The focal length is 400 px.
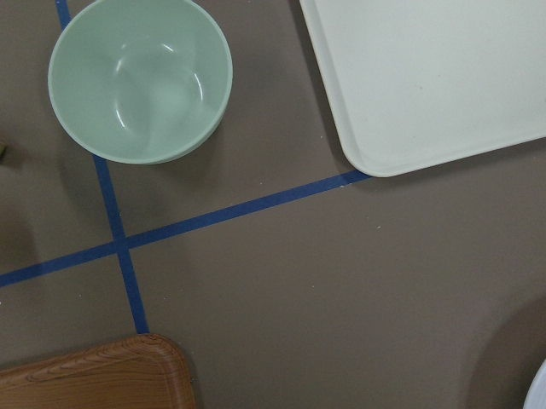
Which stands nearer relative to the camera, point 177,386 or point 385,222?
point 177,386

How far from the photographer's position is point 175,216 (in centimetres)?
33.1

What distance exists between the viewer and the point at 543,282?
321mm

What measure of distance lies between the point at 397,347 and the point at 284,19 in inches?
11.55

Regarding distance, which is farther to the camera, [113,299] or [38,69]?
[38,69]

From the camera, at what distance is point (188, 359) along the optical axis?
0.32 m

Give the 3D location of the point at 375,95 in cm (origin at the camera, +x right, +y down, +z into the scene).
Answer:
(8.8, -9.5, 33.8)

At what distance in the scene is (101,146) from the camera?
290mm

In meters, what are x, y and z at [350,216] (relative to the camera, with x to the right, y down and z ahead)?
(0.064, 0.009, 0.329)

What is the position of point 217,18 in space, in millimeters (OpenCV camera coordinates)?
(-49, -166, 350)

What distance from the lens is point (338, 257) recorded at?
1.069ft

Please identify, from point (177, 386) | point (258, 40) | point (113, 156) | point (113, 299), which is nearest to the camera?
point (113, 156)

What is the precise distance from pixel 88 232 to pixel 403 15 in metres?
0.33

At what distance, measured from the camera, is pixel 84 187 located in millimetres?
334

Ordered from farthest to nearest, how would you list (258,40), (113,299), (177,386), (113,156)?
(258,40) > (113,299) > (177,386) > (113,156)

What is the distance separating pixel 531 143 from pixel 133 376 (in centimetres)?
37.5

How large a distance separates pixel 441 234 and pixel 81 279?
0.980 ft

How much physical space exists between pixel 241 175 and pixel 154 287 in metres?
0.12

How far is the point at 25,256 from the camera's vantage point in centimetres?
32.8

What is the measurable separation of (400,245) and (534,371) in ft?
0.47

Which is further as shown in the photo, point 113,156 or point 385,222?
point 385,222

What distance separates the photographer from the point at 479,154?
33.4 cm

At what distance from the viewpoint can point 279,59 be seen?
344 mm
